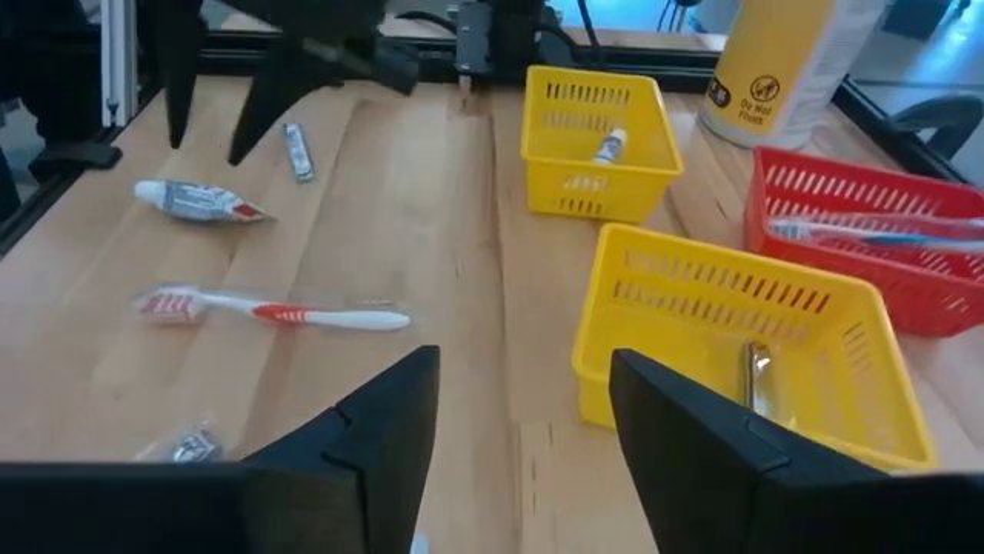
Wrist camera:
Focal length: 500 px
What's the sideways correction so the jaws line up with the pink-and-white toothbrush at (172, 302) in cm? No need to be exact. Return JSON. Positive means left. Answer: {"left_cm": 20}
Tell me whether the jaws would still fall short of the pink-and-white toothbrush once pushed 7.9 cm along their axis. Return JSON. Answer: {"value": true}
